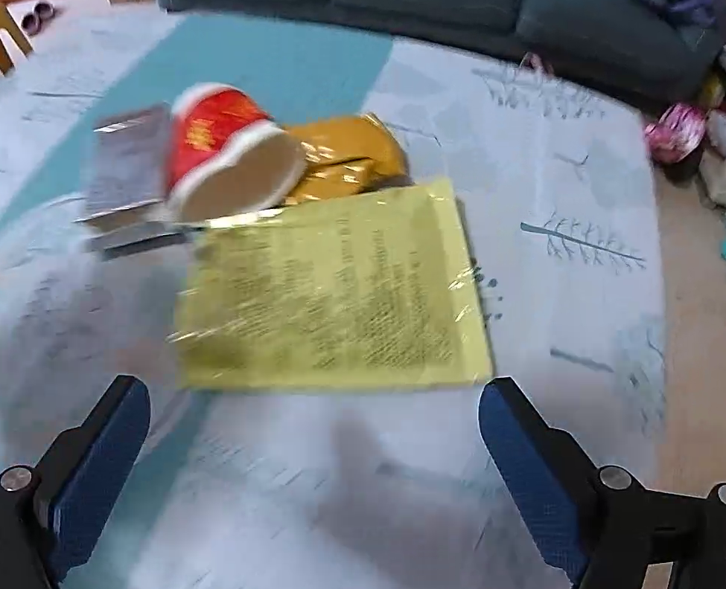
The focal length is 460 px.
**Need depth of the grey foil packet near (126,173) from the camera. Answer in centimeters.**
Estimated at 28.3 cm.

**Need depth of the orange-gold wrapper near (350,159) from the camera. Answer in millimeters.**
292 mm or so.

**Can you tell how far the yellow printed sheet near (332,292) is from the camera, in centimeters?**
Around 25.3 cm.

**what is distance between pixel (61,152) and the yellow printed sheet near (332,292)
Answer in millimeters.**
Just about 286 mm.

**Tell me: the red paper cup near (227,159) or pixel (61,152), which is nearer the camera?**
Looks like the red paper cup near (227,159).

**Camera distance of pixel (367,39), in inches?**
Maybe 16.2 in.

